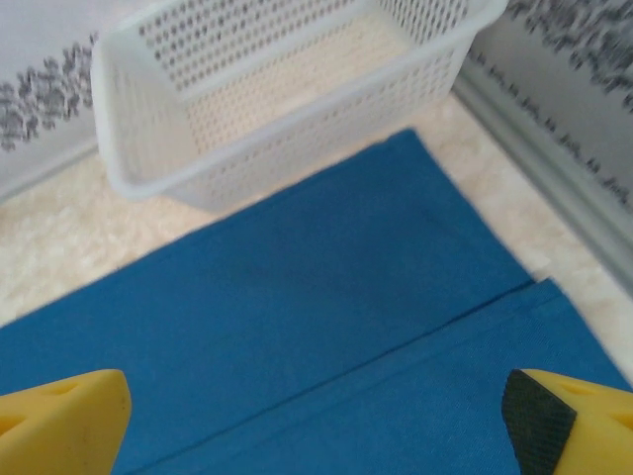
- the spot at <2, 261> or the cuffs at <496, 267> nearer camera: cuffs at <496, 267>
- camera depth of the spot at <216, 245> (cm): 38.2
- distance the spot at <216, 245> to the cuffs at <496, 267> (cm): 25.2
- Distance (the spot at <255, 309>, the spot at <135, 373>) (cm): 12.2
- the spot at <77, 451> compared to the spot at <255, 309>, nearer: spot at <77, 451>
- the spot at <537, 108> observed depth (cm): 39.4
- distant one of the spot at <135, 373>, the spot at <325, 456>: spot at <135, 373>
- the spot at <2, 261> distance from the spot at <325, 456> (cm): 44.1
